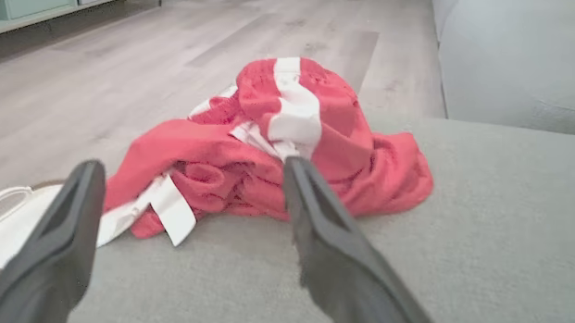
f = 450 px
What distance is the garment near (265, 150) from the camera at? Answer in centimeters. 34.5
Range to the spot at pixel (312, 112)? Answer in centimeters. 32.4
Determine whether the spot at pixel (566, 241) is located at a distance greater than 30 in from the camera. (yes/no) no
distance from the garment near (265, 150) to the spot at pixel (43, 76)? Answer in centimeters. 170.6
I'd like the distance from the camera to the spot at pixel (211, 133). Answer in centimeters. 36.5
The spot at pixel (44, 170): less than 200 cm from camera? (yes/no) yes
